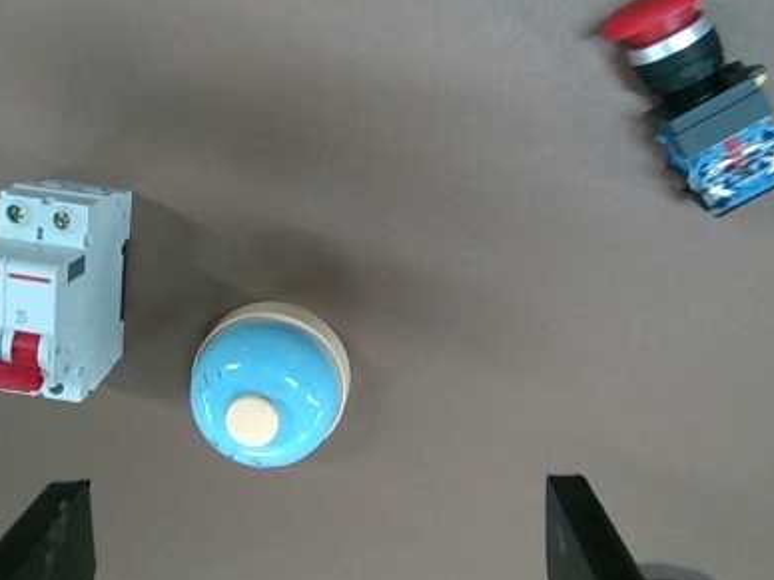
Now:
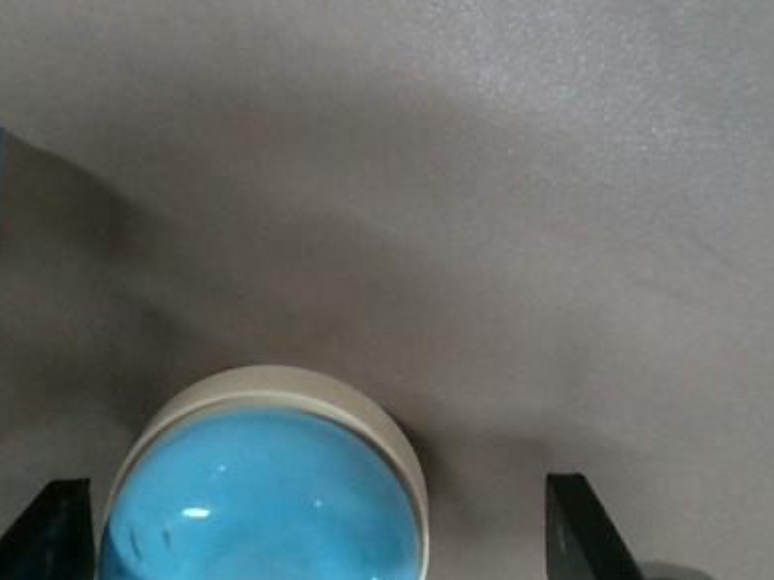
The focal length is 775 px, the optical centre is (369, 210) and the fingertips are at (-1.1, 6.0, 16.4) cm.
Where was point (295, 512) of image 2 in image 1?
[279, 368]
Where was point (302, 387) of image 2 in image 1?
[286, 312]
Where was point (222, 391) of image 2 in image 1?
[248, 313]
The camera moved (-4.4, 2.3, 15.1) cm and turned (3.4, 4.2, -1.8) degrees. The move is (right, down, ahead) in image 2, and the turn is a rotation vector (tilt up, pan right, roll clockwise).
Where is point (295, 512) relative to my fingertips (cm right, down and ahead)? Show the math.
In image 1: (279, 368)
Lens distortion: small
With the camera's turn undone = (279, 368) rotated by (-3.4, -4.2, 1.8) degrees = (213, 415)
Shift in y = 415 - 512 = -97 px
Pixels from centre = 415 - 210 = 205 px
Depth = (focal length * move down - pixels from centre * move ahead) / shift = (775 * 2.3 - 205 * 15.1) / (-97) = (1782.5 - 3095.5) / (-97) = -1313 / (-97) = 13.5 cm
Right of the camera = (x - centre x) * depth / focal length = (295 - 369) * 13.5 / 775 = -1.3 cm
Down from the camera = (y - centre y) * depth / focal length = (512 - 210) * 13.5 / 775 = 5.3 cm
Offset = (right, down, depth) - fingertips = (-1.3, 5.3, 13.5) - (-1.1, 6.0, 16.4) = (-0.2, -0.7, -2.9) cm
Is that point where the fingertips would close? maybe
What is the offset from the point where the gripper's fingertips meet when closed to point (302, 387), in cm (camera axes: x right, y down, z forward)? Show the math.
In image 1: (286, 312)
Lens distortion: small
With the camera's turn undone = (286, 312) rotated by (-3.4, -4.2, 1.8) degrees = (223, 357)
Shift in x = 223 - 302 = -79 px
Pixels from centre = 223 - 369 = -146 px
Depth = (focal length * move right - pixels from centre * move ahead) / shift = (775 * (-4.4) - (-146) * 15.1) / (-79) = (-3410 - (-2204.6)) / (-79) = -1205.4 / (-79) = 15.3 cm
Right of the camera = (x - centre x) * depth / focal length = (302 - 369) * 15.3 / 775 = -1.3 cm
Down from the camera = (y - centre y) * depth / focal length = (387 - 210) * 15.3 / 775 = 3.5 cm
Offset = (right, down, depth) - fingertips = (-1.3, 3.5, 15.3) - (-1.1, 6.0, 16.4) = (-0.2, -2.5, -1.1) cm
Is that point where the fingertips would close? no
